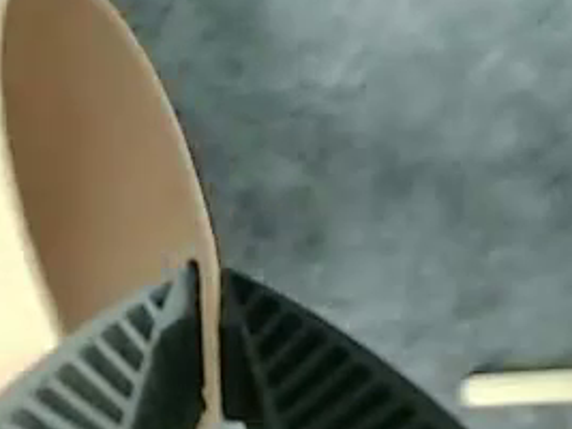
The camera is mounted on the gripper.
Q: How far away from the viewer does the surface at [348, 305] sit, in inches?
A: 7.0
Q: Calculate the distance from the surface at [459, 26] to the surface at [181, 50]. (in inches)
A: 2.0
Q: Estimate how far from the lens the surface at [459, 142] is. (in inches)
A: 6.8
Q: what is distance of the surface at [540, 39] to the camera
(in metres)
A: 0.170
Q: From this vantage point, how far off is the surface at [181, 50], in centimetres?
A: 17.5
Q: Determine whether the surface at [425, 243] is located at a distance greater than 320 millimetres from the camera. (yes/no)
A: No
